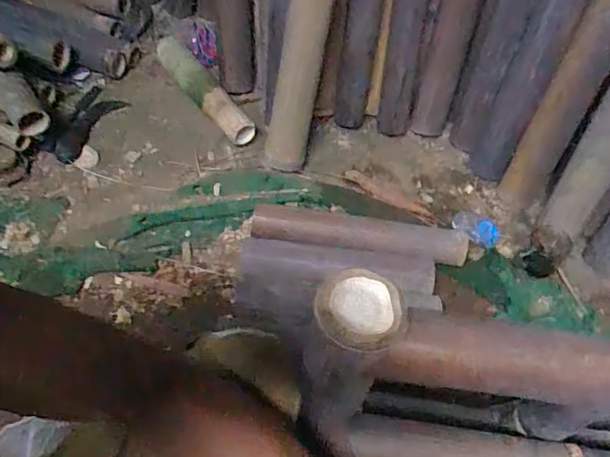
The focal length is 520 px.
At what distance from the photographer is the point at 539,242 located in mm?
1030

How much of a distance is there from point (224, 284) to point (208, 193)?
199 millimetres

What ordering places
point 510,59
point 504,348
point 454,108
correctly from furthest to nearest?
point 454,108 → point 510,59 → point 504,348

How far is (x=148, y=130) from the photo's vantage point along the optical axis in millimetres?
1102

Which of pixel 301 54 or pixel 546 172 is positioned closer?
pixel 546 172

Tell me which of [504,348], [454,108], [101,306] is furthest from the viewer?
[454,108]

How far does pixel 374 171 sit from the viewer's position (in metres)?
1.080

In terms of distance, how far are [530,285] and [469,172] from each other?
11.96 inches

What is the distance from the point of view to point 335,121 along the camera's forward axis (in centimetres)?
117.2

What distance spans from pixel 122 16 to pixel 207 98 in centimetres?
36.6

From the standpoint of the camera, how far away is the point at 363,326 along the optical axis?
0.383 m

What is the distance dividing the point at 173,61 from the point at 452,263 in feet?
2.451

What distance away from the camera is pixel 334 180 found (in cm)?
105.3

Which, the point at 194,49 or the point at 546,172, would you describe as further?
the point at 194,49

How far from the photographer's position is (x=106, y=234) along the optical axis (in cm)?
94.0

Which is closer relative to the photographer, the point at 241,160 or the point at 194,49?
the point at 241,160

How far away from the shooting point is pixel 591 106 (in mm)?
951

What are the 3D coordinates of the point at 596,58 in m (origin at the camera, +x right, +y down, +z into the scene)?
(0.515, -0.300, 0.912)

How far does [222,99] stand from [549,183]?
0.689 metres

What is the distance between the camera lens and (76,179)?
100.8cm

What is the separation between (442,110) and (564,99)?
0.823 feet

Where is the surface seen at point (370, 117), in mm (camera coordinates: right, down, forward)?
(148, -252, 1167)

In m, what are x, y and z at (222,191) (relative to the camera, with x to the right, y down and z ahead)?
(-0.161, -0.072, 1.013)
